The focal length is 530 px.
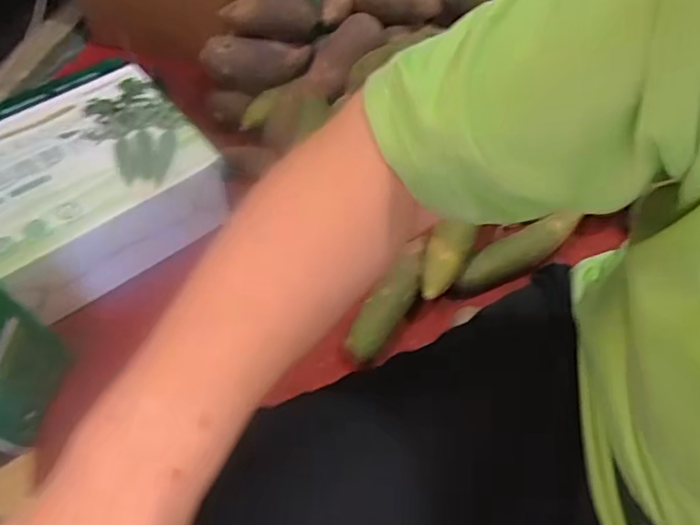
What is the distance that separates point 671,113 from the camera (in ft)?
0.561

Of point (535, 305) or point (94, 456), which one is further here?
point (535, 305)

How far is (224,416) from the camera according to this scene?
0.190m

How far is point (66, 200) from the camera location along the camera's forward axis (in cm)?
73.2

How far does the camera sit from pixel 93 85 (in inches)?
34.50

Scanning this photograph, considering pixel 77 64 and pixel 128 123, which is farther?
pixel 77 64

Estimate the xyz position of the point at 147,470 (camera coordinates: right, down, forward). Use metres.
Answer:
(-0.067, 0.069, 0.174)

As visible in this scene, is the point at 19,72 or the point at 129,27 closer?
the point at 19,72

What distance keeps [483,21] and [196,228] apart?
0.671 m

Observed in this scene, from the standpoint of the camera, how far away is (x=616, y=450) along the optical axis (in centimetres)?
31.1

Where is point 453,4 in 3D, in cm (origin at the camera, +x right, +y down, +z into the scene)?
(19.8, -49.0, 101.5)

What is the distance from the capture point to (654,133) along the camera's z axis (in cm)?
17.7

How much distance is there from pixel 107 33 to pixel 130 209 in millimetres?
657

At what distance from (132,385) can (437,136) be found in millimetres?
149

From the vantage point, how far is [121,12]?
1.097 m

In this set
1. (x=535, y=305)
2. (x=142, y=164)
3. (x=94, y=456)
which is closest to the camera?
(x=94, y=456)

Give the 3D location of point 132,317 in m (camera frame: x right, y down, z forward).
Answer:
(-0.325, 0.083, 0.790)

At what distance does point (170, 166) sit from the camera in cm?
77.2

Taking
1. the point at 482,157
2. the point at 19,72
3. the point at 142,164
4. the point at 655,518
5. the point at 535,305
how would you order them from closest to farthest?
the point at 482,157, the point at 655,518, the point at 535,305, the point at 142,164, the point at 19,72

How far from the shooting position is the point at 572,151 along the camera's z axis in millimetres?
202

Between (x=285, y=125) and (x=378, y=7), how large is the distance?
0.268 meters

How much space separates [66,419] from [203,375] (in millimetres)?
635

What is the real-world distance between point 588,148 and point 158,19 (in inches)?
44.35
